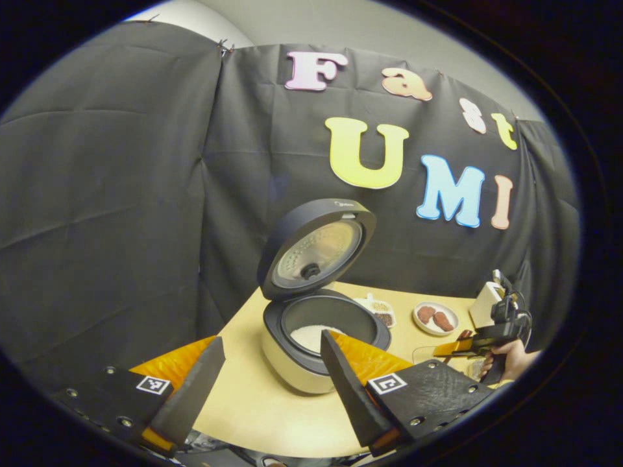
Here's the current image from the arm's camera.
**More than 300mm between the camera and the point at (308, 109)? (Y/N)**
Y

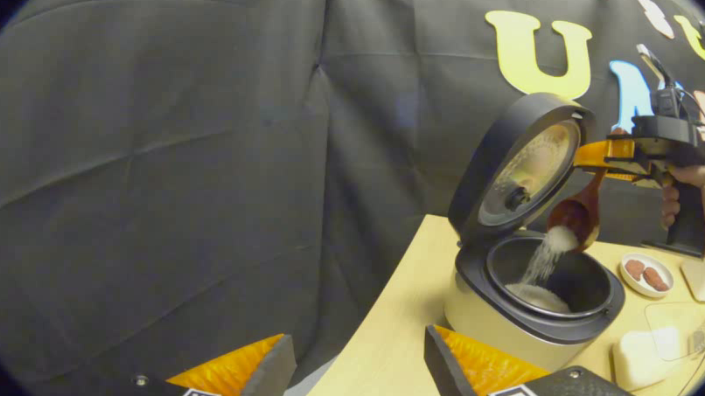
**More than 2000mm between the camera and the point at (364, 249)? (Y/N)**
N

